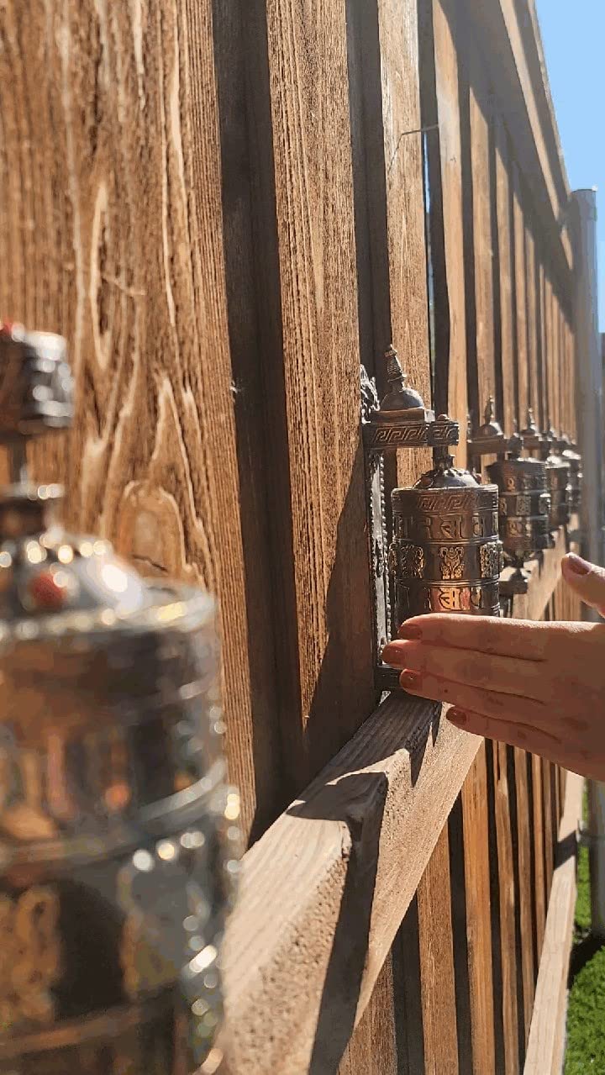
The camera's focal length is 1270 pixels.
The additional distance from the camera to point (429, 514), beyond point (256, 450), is 11.8 cm.
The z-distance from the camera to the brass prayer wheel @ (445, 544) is 73.9 cm.
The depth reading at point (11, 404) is 41.1 cm.
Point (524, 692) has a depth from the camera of 78.0 cm.
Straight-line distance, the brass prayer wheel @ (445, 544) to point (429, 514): 2.0 cm.
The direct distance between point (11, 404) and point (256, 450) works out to 22.2 cm.
